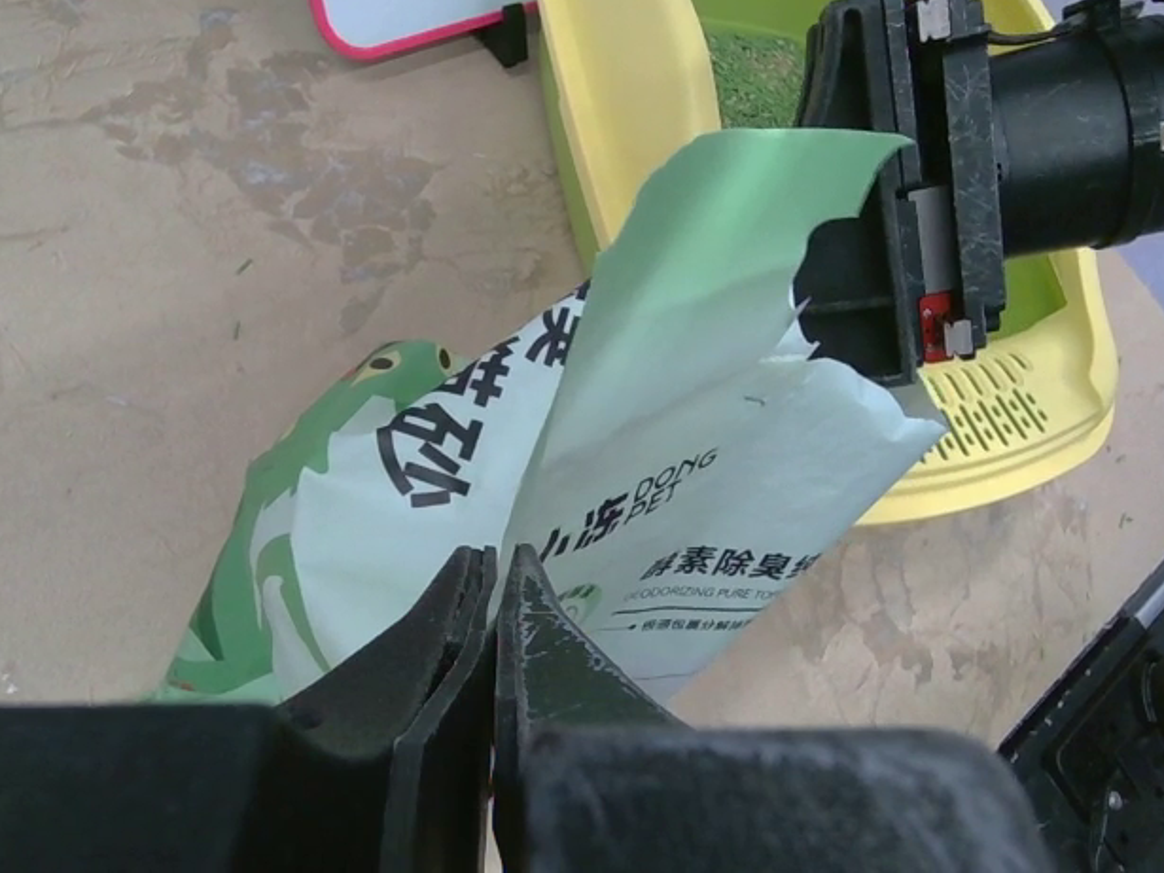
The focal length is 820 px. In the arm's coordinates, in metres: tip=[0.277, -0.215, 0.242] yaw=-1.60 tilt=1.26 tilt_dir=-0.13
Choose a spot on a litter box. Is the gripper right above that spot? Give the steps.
Litter box: at (1022, 398)
Going straight down, the gripper lands at: (356, 688)
Offset right in the image ≈ 0.301 m
Offset up in the image ≈ 0.139 m
Image right, in the arm's axes = (cos(yaw), sin(yaw)) = (cos(-1.60), sin(-1.60)) = (-0.029, -1.000)
Image up, in the arm's axes = (-sin(yaw), cos(yaw)) = (1.000, -0.029)
Move = offset right × image right + offset up × image up = 0.301 × (-0.029, -1.000) + 0.139 × (1.000, -0.029) = (0.130, -0.305) m
New position = tip + move = (0.277, -0.215) + (0.130, -0.305) = (0.407, -0.520) m
Length of the move = √(0.130² + (-0.305)²) = 0.332 m
Lined up (within 0.02 m)? 0.332 ≥ 0.02, so no
